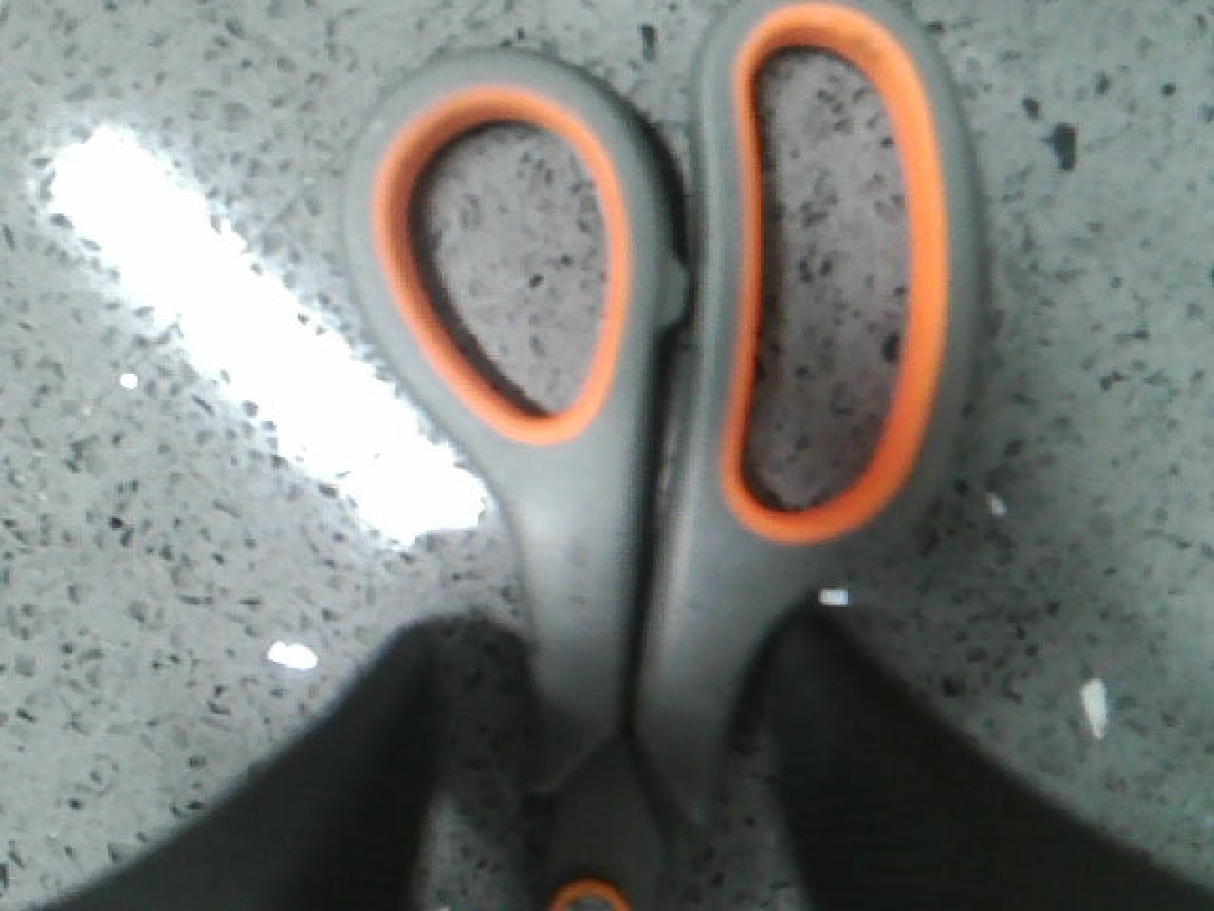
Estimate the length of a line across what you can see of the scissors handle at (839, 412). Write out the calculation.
True size ≈ 3.3 cm
Endpoints: (686, 398), (954, 424)
Size in the image = √((954 − 686)² + (424 − 398)²) = 269 px
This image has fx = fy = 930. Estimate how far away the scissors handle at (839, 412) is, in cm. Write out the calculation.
Depth = focal length × true size / size in the image = 930 × 3.3 / 269 = 11.4 cm
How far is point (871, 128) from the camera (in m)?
0.123
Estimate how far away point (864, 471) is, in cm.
12.6
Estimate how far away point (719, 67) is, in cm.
11.3
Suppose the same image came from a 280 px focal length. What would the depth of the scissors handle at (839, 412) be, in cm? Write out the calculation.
Depth = focal length × true size / size in the image = 280 × 3.3 / 269 = 3.4 cm
